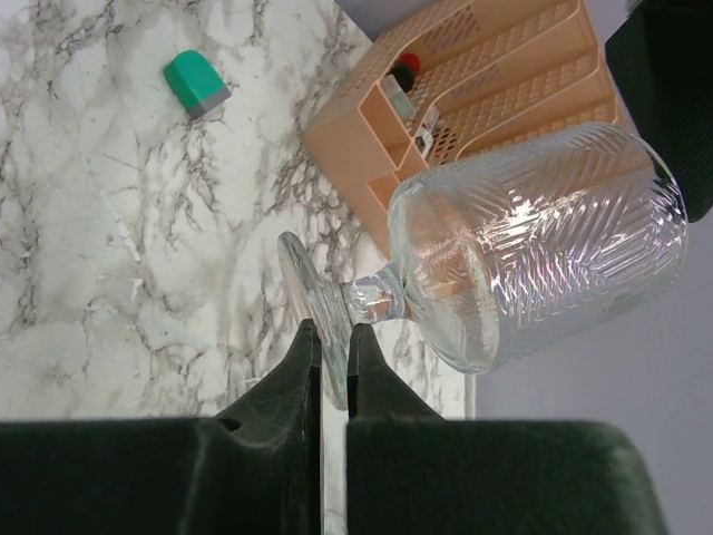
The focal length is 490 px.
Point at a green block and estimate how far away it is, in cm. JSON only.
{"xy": [196, 84], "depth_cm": 42.8}
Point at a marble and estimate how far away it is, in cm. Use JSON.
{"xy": [91, 212], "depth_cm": 35.8}
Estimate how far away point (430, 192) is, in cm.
14.8
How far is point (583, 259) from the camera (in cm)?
13.8
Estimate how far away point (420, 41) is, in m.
0.736
